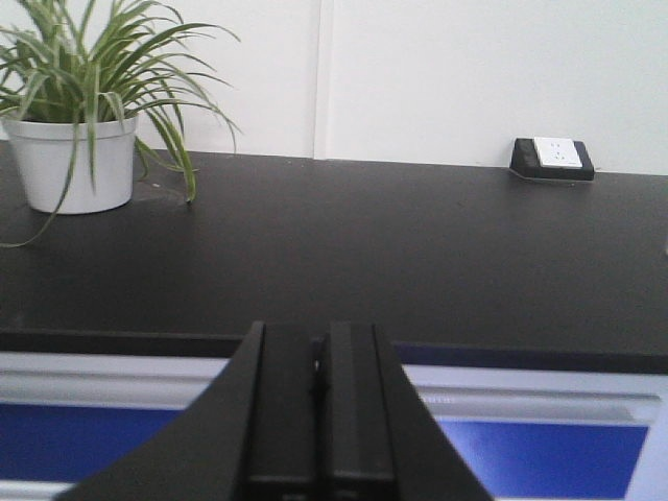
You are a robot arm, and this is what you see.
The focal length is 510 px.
[INFO] lens-to-spot at pixel (x=208, y=114) distance: 109.8 cm
[INFO] the spot at pixel (x=549, y=62) z-depth: 108.5 cm
[INFO] estimated 3D distance, the spot at pixel (x=299, y=285) to the spot at pixel (x=390, y=312): 10.6 cm
[INFO] the spot at pixel (x=116, y=265) camera depth: 58.4 cm
[INFO] depth to the spot at pixel (x=149, y=332): 46.4 cm
[INFO] closer one (the spot at pixel (x=299, y=285), the spot at pixel (x=197, y=17)): the spot at pixel (x=299, y=285)
[INFO] distance from camera to the spot at pixel (x=390, y=312): 51.1 cm
